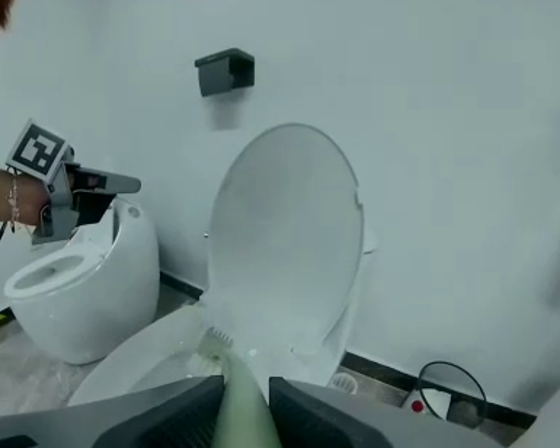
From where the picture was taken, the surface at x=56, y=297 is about 46.2 centimeters away.
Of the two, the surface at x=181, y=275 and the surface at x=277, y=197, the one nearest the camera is the surface at x=277, y=197.
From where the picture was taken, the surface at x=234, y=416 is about 7.6 centimeters away.
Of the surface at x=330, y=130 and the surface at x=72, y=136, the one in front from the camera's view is the surface at x=330, y=130.
